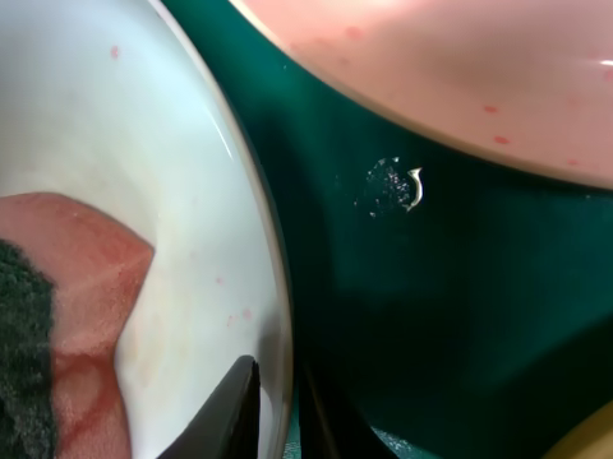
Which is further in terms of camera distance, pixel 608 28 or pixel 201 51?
pixel 201 51

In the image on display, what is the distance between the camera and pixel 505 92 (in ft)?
0.23

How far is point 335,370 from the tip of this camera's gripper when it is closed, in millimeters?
14

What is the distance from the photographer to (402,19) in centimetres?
7.7

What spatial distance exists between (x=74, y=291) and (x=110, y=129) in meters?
0.04

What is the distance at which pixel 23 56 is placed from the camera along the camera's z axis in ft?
0.36

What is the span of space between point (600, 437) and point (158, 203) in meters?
0.10

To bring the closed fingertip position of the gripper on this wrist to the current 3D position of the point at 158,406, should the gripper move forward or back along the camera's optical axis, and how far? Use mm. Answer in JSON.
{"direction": "forward", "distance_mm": 21}

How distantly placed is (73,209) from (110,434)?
2.56 inches

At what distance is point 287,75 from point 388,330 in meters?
0.06

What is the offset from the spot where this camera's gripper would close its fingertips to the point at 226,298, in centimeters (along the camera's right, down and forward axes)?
(-1.3, -1.7, 0.6)

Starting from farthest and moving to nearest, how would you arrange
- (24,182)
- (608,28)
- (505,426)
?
(24,182) → (505,426) → (608,28)

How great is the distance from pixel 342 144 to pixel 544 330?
2.11 inches

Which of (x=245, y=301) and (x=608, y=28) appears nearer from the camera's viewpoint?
(x=608, y=28)

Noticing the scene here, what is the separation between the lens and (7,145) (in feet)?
0.39

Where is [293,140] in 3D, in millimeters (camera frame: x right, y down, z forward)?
(-3, -20, 92)

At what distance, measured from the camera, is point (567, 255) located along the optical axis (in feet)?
0.26

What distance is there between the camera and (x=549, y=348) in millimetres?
82

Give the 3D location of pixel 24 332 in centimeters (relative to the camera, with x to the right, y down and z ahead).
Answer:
(-6.4, 2.3, 8.9)

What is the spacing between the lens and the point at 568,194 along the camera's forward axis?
0.252ft

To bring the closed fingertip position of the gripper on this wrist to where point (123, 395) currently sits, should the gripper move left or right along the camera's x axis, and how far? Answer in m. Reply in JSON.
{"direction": "left", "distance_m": 0.048}

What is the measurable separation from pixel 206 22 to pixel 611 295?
99 mm

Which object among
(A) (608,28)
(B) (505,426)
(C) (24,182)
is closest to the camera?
(A) (608,28)

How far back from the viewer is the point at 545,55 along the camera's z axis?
7.1 centimetres

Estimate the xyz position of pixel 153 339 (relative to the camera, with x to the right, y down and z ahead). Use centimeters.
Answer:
(-4.2, 3.0, 11.1)

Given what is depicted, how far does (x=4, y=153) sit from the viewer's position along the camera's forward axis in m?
0.12
